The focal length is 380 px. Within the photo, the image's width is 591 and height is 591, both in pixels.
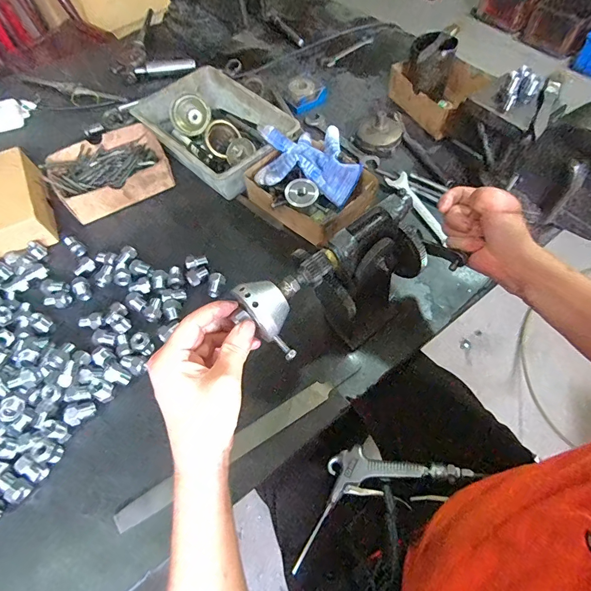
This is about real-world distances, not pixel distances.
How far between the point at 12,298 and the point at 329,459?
0.488 m

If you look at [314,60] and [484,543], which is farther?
[314,60]

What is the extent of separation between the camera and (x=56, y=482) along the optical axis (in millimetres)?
399

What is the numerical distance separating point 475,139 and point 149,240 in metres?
0.525

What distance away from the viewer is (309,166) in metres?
0.537

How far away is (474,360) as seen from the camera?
1.076 metres

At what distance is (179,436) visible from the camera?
27.0cm

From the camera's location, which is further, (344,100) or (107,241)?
(344,100)

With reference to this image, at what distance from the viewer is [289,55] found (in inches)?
32.70

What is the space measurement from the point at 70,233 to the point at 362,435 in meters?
0.535

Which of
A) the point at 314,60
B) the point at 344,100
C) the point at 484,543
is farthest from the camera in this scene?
the point at 314,60

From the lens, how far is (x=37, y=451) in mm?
395

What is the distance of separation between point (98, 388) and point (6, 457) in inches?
4.31

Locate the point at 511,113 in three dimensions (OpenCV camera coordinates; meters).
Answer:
(0.303, -0.256, 0.526)

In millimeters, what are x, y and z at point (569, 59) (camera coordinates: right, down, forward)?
(1360, -1170, 1858)

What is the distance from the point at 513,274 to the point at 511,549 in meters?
0.252

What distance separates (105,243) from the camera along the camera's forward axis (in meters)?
0.579

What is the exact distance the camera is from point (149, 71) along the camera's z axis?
30.49 inches

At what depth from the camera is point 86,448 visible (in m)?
0.418

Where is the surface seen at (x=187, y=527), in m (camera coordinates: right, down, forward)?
(-0.073, 0.157, 0.255)

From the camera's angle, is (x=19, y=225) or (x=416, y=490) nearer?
(x=416, y=490)

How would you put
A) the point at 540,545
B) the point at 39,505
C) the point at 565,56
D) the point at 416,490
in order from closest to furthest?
the point at 540,545 < the point at 39,505 < the point at 416,490 < the point at 565,56

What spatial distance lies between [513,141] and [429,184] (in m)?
0.125
